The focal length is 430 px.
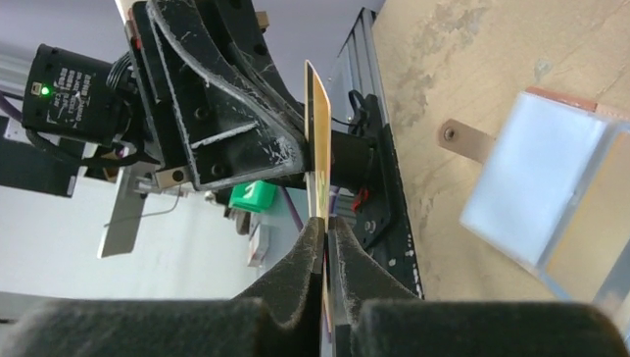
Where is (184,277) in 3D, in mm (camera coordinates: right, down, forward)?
(-818, 620, 2704)

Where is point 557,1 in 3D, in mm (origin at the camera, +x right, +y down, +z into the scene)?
(163, -119, 279)

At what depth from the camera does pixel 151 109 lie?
22.7cm

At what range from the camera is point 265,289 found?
0.08 meters

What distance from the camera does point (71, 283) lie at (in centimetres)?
256.3

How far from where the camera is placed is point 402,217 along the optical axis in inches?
16.13

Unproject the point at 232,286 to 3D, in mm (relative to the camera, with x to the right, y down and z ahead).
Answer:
(-528, 698, 2759)

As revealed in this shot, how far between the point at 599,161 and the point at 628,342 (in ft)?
0.29

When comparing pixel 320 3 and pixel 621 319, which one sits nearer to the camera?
pixel 621 319

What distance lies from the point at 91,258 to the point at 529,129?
2826mm

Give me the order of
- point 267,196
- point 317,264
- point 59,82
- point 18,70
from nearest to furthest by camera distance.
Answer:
point 317,264 < point 59,82 < point 18,70 < point 267,196

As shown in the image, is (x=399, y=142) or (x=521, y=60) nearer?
(x=521, y=60)

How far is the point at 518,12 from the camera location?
315 mm

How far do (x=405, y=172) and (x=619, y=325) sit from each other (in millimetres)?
261

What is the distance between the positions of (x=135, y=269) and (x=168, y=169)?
2690 millimetres

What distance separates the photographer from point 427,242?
36.6 cm

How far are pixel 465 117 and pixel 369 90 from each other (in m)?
0.23

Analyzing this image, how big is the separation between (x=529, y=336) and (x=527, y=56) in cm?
31.3

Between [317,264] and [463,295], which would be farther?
[463,295]

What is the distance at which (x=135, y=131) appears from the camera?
29.5 cm

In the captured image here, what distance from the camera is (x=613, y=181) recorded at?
203 mm

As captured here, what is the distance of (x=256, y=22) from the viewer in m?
0.23

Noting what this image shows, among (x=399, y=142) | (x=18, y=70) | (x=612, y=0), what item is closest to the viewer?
(x=612, y=0)
